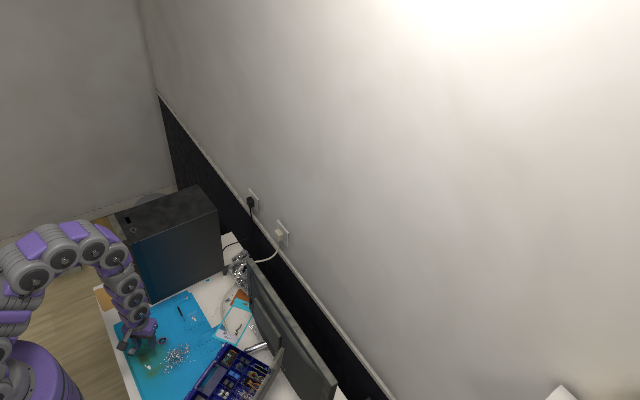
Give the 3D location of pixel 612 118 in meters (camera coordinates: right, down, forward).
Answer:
(0.367, -0.102, 0.496)

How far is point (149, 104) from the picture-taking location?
8.431ft

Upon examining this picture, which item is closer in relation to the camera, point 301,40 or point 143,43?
point 301,40

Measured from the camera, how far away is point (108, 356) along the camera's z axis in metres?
2.137

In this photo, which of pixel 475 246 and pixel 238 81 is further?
pixel 238 81

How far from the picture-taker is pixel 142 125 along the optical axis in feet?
8.625

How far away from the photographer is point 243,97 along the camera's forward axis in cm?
143.3

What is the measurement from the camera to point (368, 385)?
4.510 ft

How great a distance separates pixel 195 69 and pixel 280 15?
0.863m

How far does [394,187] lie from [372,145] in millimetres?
109

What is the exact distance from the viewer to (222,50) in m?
1.446

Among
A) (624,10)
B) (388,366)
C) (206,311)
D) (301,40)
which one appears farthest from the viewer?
(206,311)

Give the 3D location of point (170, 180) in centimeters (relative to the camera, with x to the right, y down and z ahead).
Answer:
(-114.5, -14.9, 302.6)

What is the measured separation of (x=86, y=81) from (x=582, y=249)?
2.533 m

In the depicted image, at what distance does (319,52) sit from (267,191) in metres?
0.707

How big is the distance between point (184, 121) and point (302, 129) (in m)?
1.325

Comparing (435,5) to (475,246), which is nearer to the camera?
(435,5)

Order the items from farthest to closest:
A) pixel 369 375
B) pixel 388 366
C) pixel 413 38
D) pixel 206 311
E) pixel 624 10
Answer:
1. pixel 206 311
2. pixel 369 375
3. pixel 388 366
4. pixel 413 38
5. pixel 624 10

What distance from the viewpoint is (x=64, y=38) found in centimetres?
208.7

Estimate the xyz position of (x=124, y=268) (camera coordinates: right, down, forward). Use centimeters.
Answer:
(-53.2, 18.6, 107.6)

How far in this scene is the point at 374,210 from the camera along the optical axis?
3.258 feet

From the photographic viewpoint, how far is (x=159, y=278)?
58.62 inches

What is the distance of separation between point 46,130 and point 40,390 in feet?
5.847
